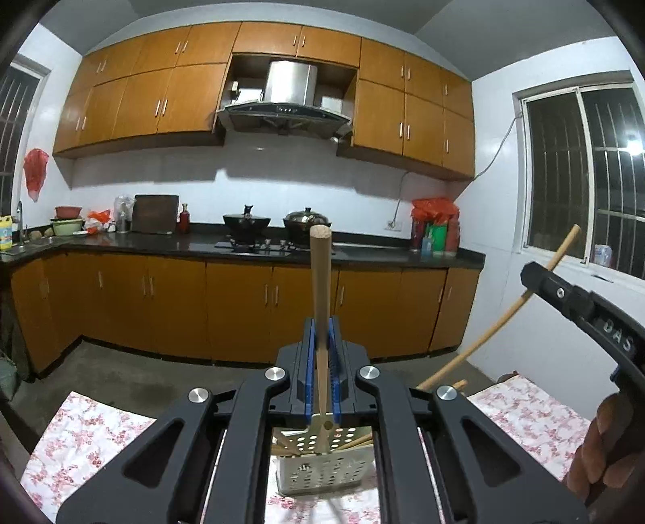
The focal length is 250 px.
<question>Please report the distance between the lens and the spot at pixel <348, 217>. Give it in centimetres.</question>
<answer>197.0 cm</answer>
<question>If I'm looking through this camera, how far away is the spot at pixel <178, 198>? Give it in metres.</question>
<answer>1.645 m</answer>
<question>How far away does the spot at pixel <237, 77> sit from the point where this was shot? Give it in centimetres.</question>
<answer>151.1 cm</answer>
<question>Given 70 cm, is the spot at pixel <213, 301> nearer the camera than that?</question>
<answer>No</answer>
